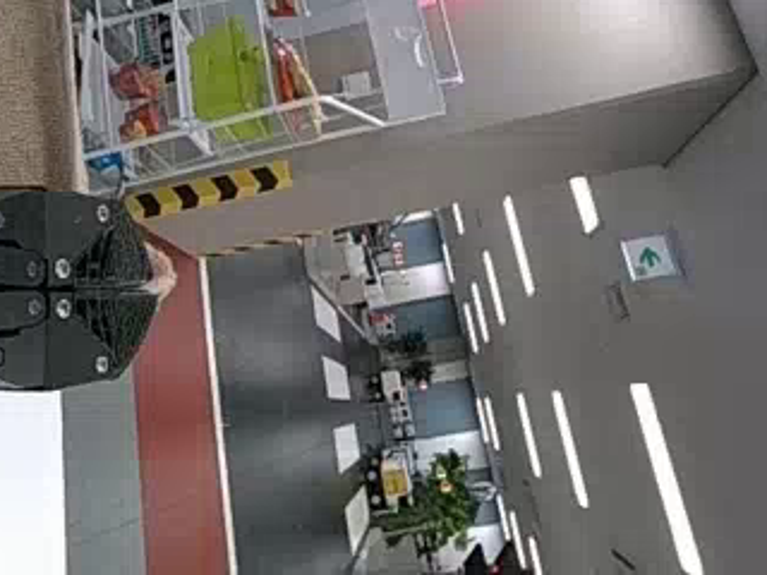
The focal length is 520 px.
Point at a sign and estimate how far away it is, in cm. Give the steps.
Pixel: (650, 262)
Edges: (627, 262), (671, 253)
Size in the image = sqrt((671 - 627)^2 + (262 - 253)^2) = 45 px
Actual size ≈ 23.9 cm
Distance from the camera = focal length * actual size / size in the image = 520 * 23.9 / 45 = 276.2 cm
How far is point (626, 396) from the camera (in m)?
4.024
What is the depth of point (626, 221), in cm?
341.6
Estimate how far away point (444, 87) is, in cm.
225.5
